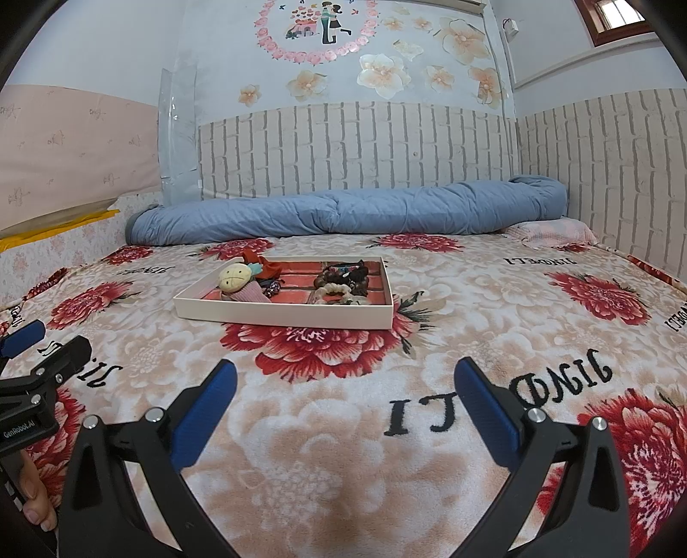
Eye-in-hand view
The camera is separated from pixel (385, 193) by 100 centimetres.
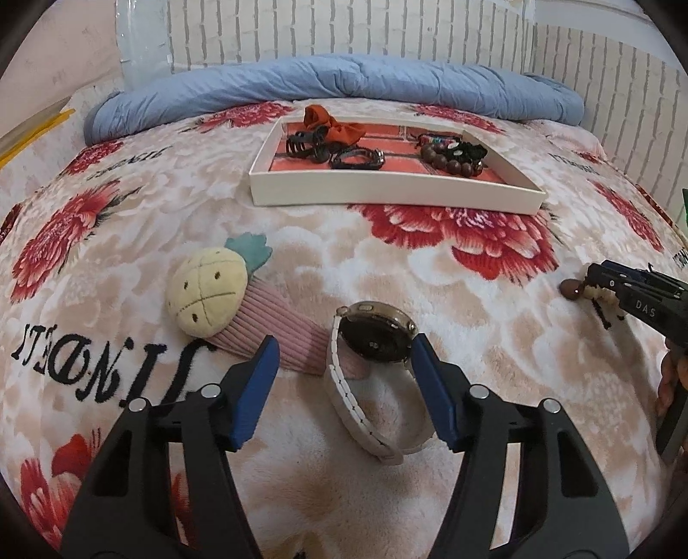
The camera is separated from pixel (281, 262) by 19 centimetres.
